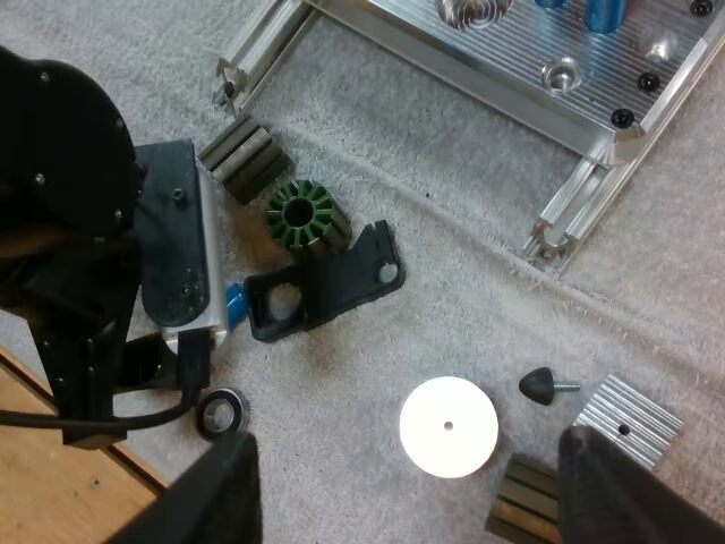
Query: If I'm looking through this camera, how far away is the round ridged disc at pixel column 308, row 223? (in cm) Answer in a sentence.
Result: In this image, the depth of the round ridged disc at pixel column 308, row 223 is roughly 37.6 centimetres.
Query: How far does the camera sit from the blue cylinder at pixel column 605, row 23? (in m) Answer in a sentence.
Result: Relative to the camera, the blue cylinder at pixel column 605, row 23 sits at a depth of 0.341 metres.
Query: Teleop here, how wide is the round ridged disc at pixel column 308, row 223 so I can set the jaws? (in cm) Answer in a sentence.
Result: Measured across, the round ridged disc at pixel column 308, row 223 comes to 3.8 centimetres.
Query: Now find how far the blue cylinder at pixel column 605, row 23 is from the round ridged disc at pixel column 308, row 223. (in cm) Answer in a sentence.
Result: The real-world distance between the round ridged disc at pixel column 308, row 223 and the blue cylinder at pixel column 605, row 23 is approximately 18.0 centimetres.
